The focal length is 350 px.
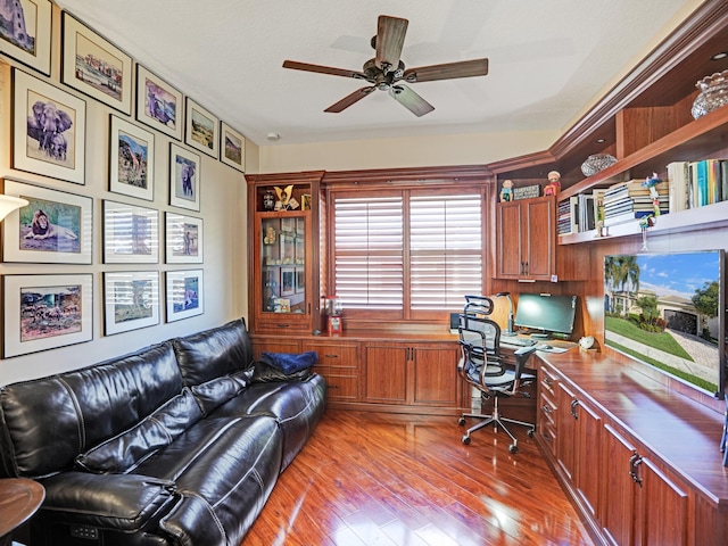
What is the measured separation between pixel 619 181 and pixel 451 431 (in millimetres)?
2484

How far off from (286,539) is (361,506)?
50cm

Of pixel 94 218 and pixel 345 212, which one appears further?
pixel 345 212

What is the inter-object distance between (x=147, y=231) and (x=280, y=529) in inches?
87.3

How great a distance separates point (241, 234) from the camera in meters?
4.06

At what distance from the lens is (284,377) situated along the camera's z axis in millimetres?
3330

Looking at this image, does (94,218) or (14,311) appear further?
(94,218)

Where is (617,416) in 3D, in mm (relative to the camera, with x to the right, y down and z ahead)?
(1224, 696, 1691)

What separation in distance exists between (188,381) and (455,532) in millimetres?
2047

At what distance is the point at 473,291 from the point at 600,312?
1220 millimetres

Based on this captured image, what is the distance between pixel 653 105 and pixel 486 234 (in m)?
1.85

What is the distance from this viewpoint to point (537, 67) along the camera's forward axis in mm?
2600

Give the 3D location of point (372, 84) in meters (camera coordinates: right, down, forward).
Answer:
(0.06, -1.36, 2.52)

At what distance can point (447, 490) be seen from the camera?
2387 millimetres

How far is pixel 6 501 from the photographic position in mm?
1267

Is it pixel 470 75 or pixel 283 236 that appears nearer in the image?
pixel 470 75

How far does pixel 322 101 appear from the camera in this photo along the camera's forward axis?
317 cm

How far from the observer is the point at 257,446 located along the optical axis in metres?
2.17

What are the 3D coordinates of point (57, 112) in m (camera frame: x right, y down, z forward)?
(-1.72, -0.90, 1.96)

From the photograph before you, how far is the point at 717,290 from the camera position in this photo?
1650 mm

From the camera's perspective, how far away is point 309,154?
13.8 feet

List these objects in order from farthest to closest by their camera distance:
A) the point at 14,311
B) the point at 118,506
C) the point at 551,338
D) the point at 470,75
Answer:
the point at 551,338
the point at 470,75
the point at 14,311
the point at 118,506

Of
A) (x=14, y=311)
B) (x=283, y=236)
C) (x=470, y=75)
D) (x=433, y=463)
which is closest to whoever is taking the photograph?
(x=14, y=311)
